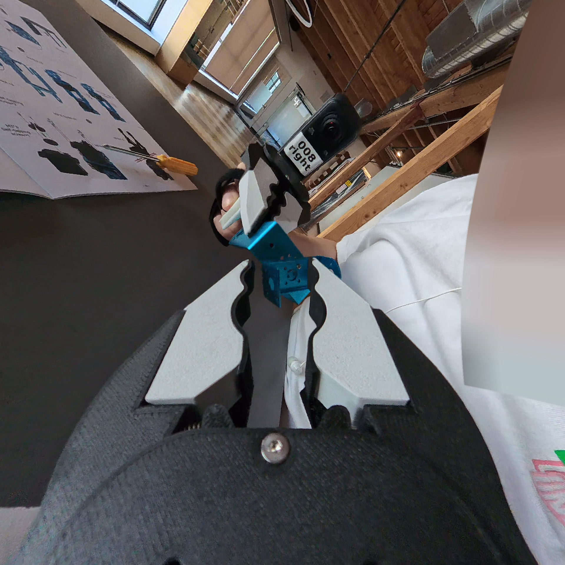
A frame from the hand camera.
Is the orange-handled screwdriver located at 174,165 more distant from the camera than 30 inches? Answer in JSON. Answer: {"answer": false}
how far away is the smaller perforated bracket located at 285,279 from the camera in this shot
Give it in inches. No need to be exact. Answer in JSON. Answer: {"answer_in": 6}
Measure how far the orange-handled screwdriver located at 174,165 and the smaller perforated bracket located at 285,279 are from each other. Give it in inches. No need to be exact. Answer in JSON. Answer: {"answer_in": 11}
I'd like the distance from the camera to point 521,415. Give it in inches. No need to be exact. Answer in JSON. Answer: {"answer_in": 6}
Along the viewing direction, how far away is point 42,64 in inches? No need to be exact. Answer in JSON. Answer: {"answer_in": 10}
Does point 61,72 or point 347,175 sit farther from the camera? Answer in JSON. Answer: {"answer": "point 347,175"}
